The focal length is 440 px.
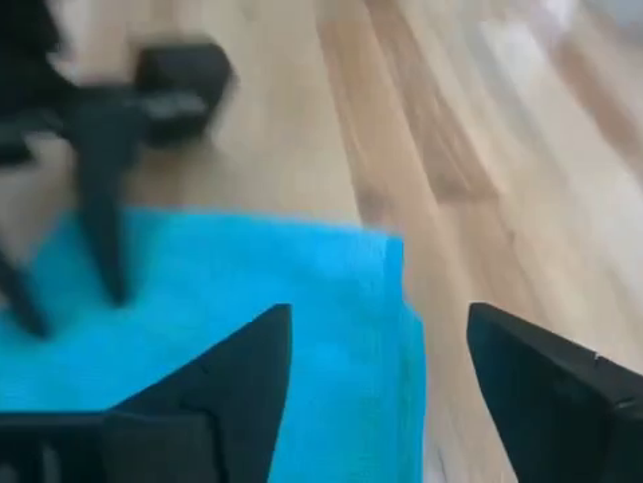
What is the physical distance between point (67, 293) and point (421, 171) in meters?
0.186

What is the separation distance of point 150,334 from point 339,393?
0.080m

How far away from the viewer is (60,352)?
169mm

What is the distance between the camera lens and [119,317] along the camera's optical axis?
7.09 inches

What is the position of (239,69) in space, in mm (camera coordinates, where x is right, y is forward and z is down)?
(-54, 287, -113)

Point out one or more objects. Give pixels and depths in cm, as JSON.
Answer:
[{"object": "bright blue towel", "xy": [244, 309], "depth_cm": 18.6}]

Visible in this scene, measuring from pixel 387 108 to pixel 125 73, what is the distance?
166 mm

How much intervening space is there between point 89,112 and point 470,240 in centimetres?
18.3

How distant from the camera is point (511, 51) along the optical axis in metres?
0.332

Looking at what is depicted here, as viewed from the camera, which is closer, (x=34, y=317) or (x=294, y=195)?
(x=34, y=317)

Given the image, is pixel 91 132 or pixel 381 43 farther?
pixel 381 43

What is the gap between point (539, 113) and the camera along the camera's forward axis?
0.950ft

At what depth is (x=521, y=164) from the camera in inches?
10.18

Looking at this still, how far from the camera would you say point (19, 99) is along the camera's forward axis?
0.549ft

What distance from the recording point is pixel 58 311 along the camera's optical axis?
0.179m

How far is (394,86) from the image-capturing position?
29.1 cm

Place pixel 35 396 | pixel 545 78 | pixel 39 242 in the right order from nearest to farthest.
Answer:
pixel 35 396 < pixel 39 242 < pixel 545 78

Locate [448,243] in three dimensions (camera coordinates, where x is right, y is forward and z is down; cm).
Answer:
(6.5, 21.9, 0.1)
